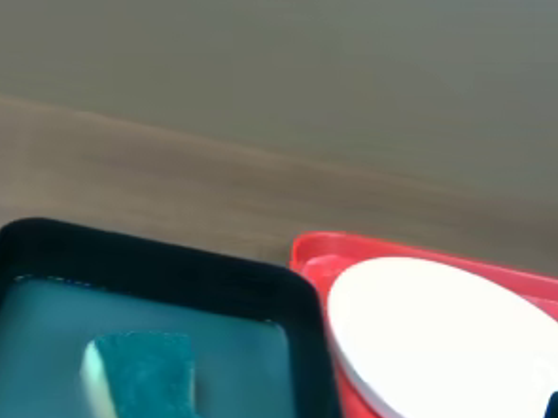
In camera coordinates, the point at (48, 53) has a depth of 56.6 cm.
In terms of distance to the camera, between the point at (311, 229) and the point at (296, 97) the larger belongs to the point at (296, 97).
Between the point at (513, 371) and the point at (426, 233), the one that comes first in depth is the point at (513, 371).
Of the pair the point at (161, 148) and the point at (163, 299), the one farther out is the point at (161, 148).
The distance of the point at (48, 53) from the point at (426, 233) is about 39.1 cm.
